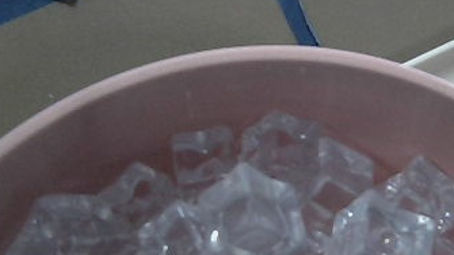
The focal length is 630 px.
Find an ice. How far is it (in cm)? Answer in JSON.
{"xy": [203, 155], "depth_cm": 18.8}
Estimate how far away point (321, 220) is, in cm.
18.9
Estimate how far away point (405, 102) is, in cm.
16.1
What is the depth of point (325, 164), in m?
0.191
